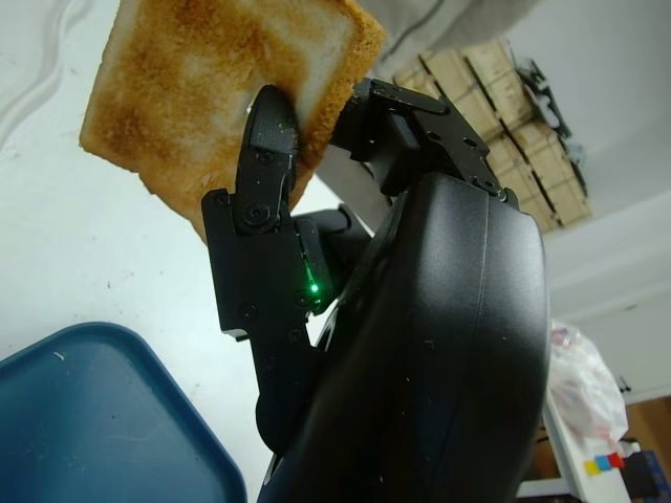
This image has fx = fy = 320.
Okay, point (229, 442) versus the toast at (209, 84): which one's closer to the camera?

the toast at (209, 84)

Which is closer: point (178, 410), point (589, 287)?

point (178, 410)

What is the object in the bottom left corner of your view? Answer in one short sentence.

It is a blue tray with a rounded corner.

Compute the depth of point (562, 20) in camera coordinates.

274.0 centimetres

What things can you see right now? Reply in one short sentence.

I can see a slice of toast, a black gripper, a blue tray, a white table, stacked tan boxes and a clear plastic bag.

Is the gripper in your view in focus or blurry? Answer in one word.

Focused.

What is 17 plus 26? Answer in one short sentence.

17 plus 26 is 43.

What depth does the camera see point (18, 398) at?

15.5 centimetres

